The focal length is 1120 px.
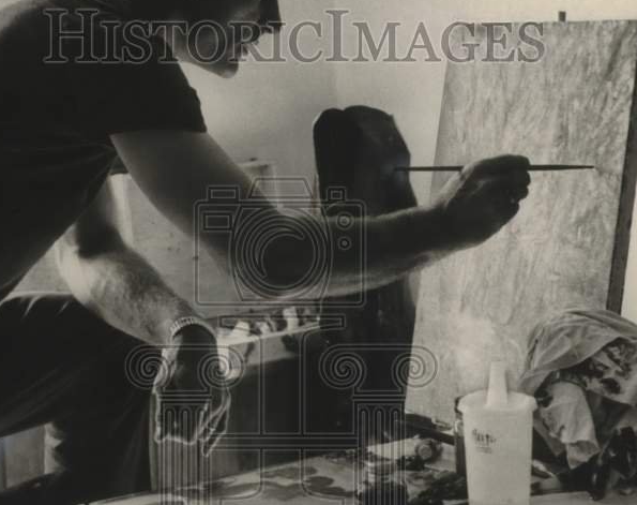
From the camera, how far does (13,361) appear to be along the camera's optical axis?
6.02 feet

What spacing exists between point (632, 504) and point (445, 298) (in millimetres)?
450

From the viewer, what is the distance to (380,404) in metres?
1.87

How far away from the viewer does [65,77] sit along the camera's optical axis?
1.77 metres

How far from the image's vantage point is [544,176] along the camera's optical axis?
1.85 meters

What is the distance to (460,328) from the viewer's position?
6.19 ft

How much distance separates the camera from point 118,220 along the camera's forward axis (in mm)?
1799

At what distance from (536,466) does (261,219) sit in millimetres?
611

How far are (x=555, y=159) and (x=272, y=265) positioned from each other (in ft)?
1.62

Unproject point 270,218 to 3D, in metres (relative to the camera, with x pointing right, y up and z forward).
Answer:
(-0.08, 0.06, 1.82)

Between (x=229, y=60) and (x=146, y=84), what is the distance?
5.5 inches

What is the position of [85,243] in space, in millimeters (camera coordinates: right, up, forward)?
(-378, 14, 1808)

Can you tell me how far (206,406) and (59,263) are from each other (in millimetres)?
336

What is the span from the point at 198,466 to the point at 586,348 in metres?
0.66

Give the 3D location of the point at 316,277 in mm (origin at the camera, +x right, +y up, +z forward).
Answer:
(-4, -40, 1832)

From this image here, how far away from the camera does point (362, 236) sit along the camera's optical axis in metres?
1.83

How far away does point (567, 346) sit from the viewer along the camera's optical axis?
184cm

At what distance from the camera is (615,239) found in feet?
6.04
